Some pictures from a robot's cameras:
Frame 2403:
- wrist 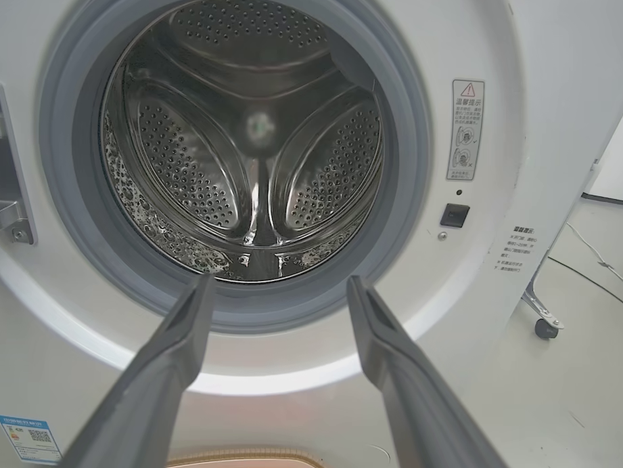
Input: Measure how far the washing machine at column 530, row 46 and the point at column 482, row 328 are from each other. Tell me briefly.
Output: About 25.2 centimeters apart.
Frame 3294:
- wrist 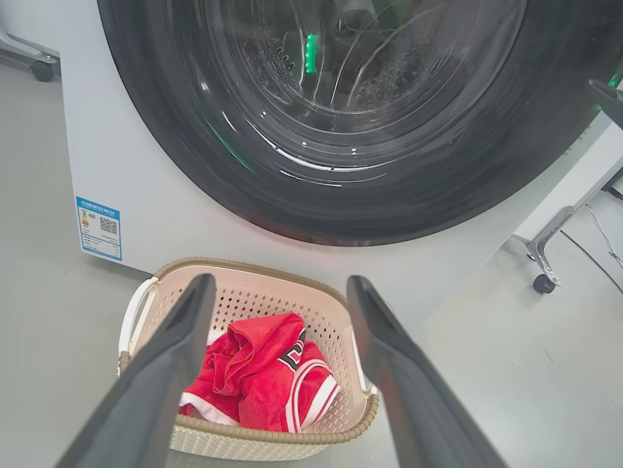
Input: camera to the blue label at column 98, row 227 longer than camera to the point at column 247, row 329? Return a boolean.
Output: true
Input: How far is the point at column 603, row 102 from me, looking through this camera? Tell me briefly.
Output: 28.2 centimeters.
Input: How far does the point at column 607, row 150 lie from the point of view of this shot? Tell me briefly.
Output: Roughly 93.7 centimeters from the viewpoint.
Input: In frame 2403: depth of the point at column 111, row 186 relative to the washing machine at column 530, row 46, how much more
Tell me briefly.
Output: 7.8 centimeters.
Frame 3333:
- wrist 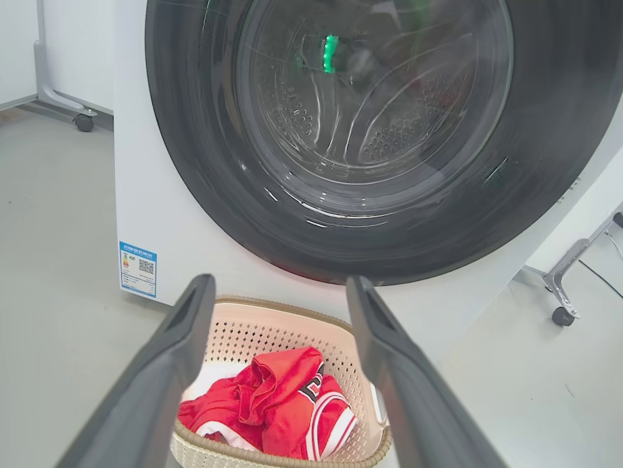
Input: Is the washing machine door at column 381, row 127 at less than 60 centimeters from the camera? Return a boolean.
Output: true
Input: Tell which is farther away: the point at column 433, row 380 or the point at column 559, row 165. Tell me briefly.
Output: Probably the point at column 559, row 165.
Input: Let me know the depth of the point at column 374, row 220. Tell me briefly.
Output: Estimated at 43.9 centimeters.
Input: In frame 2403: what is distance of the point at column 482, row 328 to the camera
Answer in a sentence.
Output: The depth is 34.5 centimeters.
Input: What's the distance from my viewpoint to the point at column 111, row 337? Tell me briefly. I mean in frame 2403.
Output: Estimated at 33.3 centimeters.
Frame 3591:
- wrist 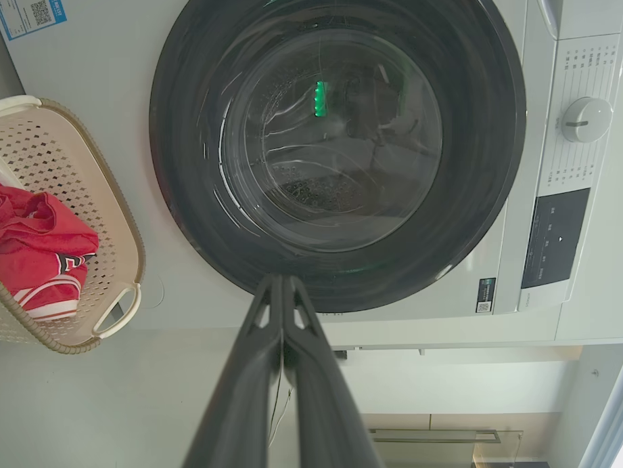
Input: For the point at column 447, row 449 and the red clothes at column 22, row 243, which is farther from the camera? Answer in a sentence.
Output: The point at column 447, row 449 is the more distant one.
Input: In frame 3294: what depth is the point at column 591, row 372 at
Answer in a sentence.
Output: That's 83.3 centimeters.
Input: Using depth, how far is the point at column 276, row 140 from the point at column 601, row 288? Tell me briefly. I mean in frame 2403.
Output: approx 147.5 centimeters
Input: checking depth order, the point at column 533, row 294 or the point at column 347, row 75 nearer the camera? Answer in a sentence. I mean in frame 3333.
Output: The point at column 347, row 75 sits closer.
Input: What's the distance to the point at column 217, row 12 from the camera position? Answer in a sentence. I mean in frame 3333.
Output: The point at column 217, row 12 sits about 34.6 centimeters away.
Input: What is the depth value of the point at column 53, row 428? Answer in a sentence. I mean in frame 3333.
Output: The point at column 53, row 428 sits about 38.2 centimeters away.
